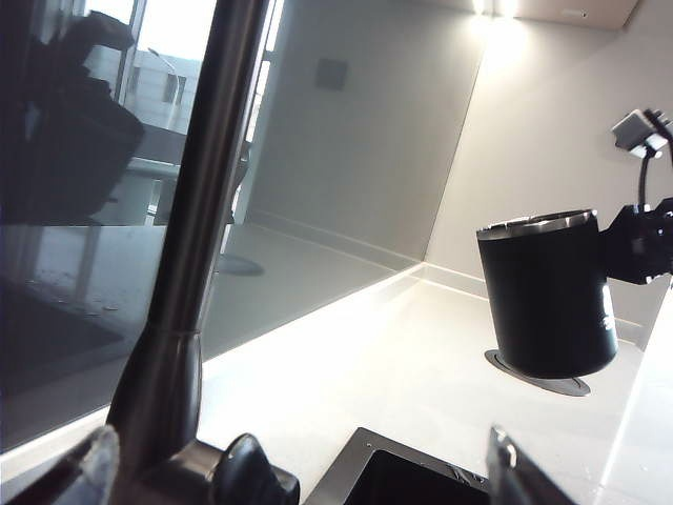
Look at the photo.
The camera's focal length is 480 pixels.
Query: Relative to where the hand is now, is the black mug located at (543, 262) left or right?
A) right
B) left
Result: A)
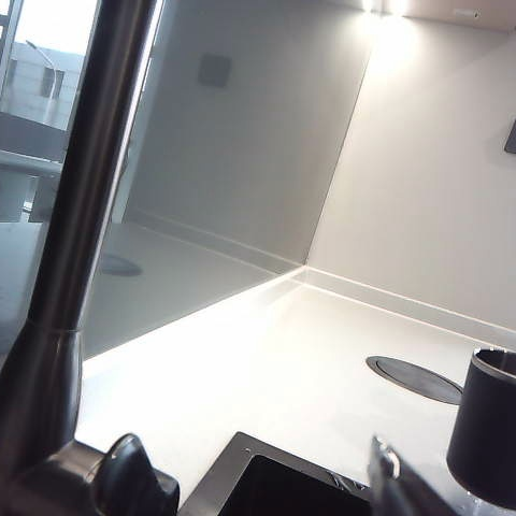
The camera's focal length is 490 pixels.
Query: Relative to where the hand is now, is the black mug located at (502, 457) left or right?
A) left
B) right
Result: B)
